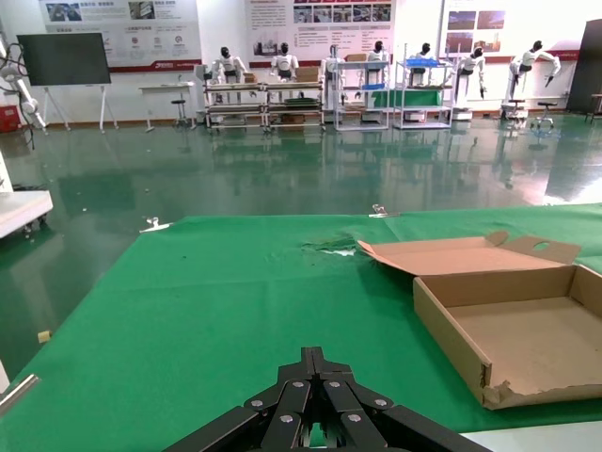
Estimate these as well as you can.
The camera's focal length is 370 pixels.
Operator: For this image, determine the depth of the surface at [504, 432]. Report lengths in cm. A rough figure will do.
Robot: 34 cm.
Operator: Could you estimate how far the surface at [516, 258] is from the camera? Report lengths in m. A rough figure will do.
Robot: 0.62 m.
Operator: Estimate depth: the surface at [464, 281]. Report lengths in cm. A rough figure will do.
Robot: 52 cm.
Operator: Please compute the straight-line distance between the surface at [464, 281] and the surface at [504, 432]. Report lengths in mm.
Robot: 213 mm.
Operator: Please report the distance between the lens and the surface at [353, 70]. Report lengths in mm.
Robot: 5169 mm.
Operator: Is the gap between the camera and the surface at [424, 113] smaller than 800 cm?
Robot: Yes.
